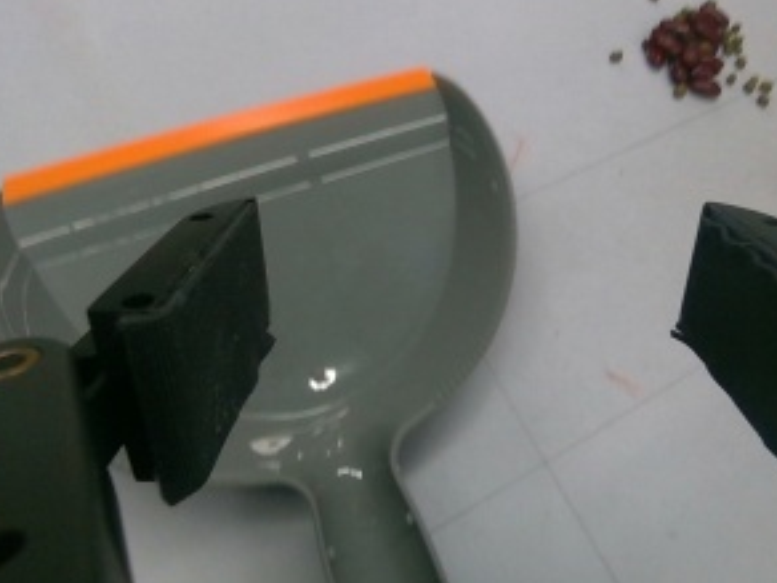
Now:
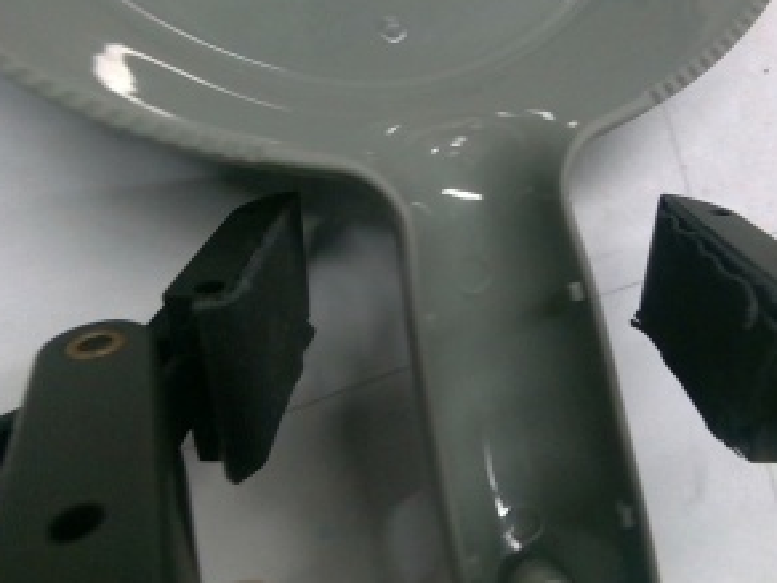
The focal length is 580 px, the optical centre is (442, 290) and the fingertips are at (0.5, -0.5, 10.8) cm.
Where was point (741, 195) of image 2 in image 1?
[558, 416]
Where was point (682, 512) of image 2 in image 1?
out of view
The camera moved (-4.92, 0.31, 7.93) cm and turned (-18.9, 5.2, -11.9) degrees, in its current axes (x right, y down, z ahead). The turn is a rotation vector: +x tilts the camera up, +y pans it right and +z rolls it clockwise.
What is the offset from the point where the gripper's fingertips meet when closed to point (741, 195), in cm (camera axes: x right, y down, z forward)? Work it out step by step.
Match in image 1: (558, 416)
Lens distortion: small
Without the rotation = (558, 416) rotated by (18.9, -5.2, 11.9) degrees = (494, 238)
Parallax in x = 494 − 741 = -247 px
Pixels from centre = 494 − 442 = 52 px
Depth = (focal length × move right − pixels from centre × move ahead) / parallax = (580 × (-4.92) − 52 × 7.93) / (-247) = (-2853.6 − 412.36) / (-247) = -3265.96 / (-247) = 13.2 cm
Right of the camera = (x − centre x) × depth / focal length = (741 − 442) × 13.2 / 580 = 6.8 cm
Down from the camera = (y − centre y) × depth / focal length = (195 − 290) × 13.2 / 580 = -2.2 cm
From the fingertips = (right, down, depth) − fingertips = (6.8, -2.2, 13.2) − (0.5, -0.5, 10.8) = (6.3, -1.7, 2.4) cm
Between the fingers? no
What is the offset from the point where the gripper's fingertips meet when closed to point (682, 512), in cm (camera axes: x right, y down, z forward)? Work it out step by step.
Match in image 1: out of view, so can't triangulate
Estimated depth ≈ 12.6 cm
Right of the camera = (x − centre x) × depth / focal length = (682 − 442) × 12.6 / 580 = 5.2 cm
Down from the camera = (y − centre y) × depth / focal length = (512 − 290) × 12.6 / 580 = 4.8 cm
From the fingertips = (right, down, depth) − fingertips = (5.2, 4.8, 12.6) − (0.5, -0.5, 10.8) = (4.7, 5.3, 1.8) cm
Between the fingers? no
